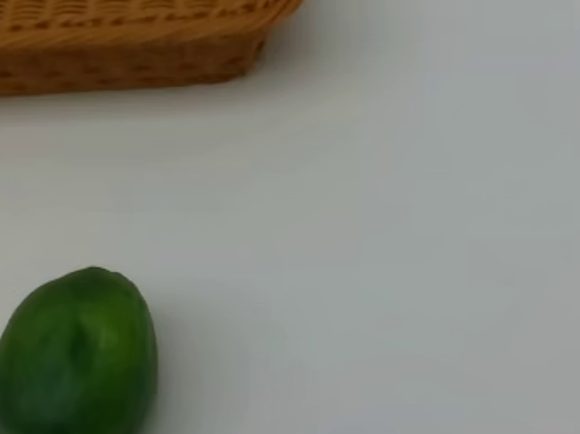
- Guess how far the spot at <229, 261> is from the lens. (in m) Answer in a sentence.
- Along the camera's viewing axis, the spot at <229, 261> is 0.474 meters out.
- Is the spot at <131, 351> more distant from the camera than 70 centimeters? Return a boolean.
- false
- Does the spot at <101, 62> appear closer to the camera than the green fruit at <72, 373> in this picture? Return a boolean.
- false
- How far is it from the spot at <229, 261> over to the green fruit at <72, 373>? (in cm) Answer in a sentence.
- The estimated distance from the green fruit at <72, 373> to the spot at <229, 261> is 11.8 centimeters.
